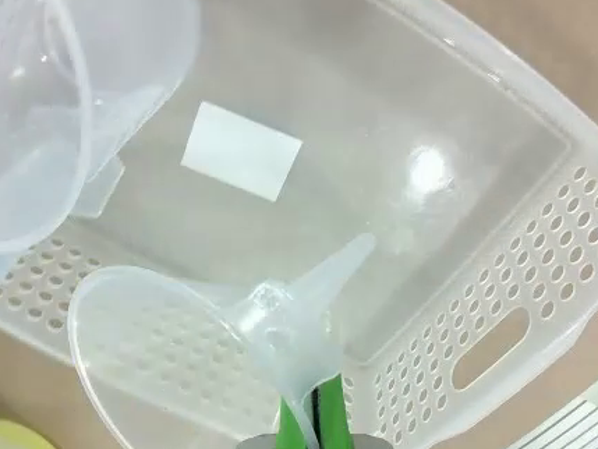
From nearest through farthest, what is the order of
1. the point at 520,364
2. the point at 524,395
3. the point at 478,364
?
the point at 520,364 < the point at 478,364 < the point at 524,395

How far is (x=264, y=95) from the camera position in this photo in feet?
0.74

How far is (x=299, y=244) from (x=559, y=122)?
146 mm

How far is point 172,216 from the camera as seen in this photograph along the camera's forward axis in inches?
10.43

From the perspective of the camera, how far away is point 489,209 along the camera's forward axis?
24.4cm

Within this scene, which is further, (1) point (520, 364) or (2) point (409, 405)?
(2) point (409, 405)

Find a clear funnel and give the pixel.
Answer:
(166,352)

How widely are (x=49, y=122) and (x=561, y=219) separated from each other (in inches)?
10.07

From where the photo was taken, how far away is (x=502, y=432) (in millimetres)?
337

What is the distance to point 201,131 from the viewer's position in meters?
0.24

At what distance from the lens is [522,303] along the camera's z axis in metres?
0.21

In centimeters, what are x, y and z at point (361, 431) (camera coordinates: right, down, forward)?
(3.6, 11.8, 27.1)

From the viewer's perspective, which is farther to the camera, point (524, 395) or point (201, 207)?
point (524, 395)

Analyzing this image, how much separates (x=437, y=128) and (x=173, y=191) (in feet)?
0.44

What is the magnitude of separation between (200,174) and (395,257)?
11.0 centimetres

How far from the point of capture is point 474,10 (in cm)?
19.5

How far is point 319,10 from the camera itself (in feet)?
0.67

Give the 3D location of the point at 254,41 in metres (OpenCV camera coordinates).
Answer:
(-0.020, -0.081, 0.213)
